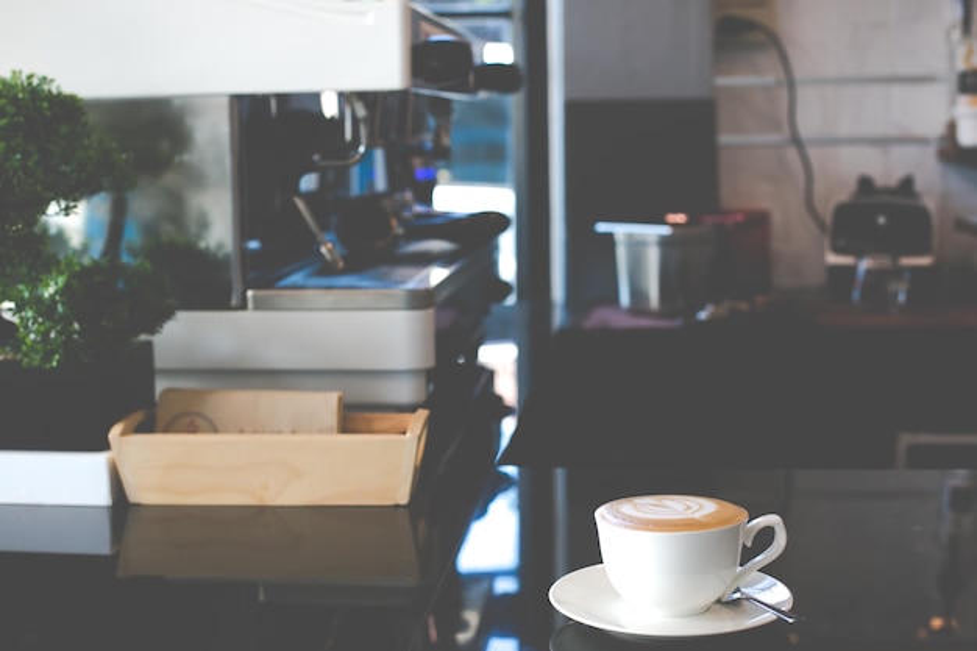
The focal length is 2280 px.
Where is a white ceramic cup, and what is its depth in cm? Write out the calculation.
Pixel: (679, 550)
Edge pixels: (601, 553), (785, 545)
Size in the image = √((785 − 601)² + (553 − 545)²) = 184 px
Real size ≈ 11.5 cm
Distance = focal length × real size ÷ size in the image = 2280 × 11.5 ÷ 184 = 142.5 cm
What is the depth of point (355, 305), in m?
2.18
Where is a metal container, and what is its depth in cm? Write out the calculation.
Pixel: (664, 266)
Edge pixels: (595, 230), (714, 284)
Size in the image = √((714 − 595)² + (284 − 230)²) = 131 px
Real size ≈ 18.5 cm
Distance = focal length × real size ÷ size in the image = 2280 × 18.5 ÷ 131 = 322.0 cm
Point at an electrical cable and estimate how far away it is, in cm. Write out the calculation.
Pixel: (792, 105)
Edge pixels: (743, 16), (826, 231)
Size in the image = √((826 − 743)² + (231 − 16)²) = 230 px
Real size ≈ 37.9 cm
Distance = focal length × real size ÷ size in the image = 2280 × 37.9 ÷ 230 = 375.7 cm
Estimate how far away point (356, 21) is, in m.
2.10
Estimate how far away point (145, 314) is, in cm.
193.9
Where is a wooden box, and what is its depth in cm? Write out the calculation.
Pixel: (272, 461)
Edge pixels: (116, 464), (422, 455)
Size in the image = √((422 − 116)² + (464 − 455)²) = 306 px
Real size ≈ 24.8 cm
Distance = focal length × real size ÷ size in the image = 2280 × 24.8 ÷ 306 = 184.8 cm
